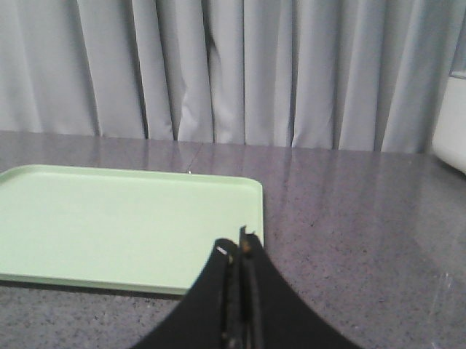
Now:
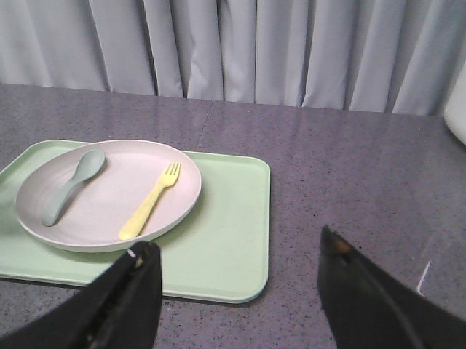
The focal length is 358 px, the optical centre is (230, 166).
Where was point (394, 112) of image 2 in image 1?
[383, 151]
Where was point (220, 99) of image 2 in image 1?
[210, 141]
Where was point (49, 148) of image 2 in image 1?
[28, 173]
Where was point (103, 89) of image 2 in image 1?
[92, 134]
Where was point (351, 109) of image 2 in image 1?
[340, 149]
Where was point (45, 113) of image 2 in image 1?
[30, 150]
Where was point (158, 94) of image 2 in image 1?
[148, 138]
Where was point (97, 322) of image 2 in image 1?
on the gripper
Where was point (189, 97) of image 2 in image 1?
[179, 139]
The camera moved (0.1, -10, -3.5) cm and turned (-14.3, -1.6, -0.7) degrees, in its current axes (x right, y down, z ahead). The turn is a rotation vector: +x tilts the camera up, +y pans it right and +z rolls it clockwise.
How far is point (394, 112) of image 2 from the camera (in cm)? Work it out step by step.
Match in image 1: (383, 151)
Lens distortion: small
Without the rotation = (383, 151) rotated by (14.3, 1.6, 0.7) degrees = (403, 60)
Parallax in y = 60 - 112 = -52 px
Pixels from centre = 60 - 166 = -106 px
Depth = (focal length * move down - pixels from centre * move ahead) / parallax = (358 * (-10) - (-106) * (-3.5)) / (-52) = (-3580 - 371) / (-52) = -3951 / (-52) = 76.0 cm
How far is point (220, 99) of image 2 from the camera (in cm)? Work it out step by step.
Match in image 1: (210, 141)
Lens distortion: small
Without the rotation = (210, 141) rotated by (14.3, 1.6, 0.7) degrees = (220, 48)
Parallax in y = 48 - 99 = -51 px
Pixels from centre = 48 - 166 = -118 px
Depth = (focal length * move down - pixels from centre * move ahead) / parallax = (358 * (-10) - (-118) * (-3.5)) / (-51) = (-3580 - 413) / (-51) = -3993 / (-51) = 78.3 cm
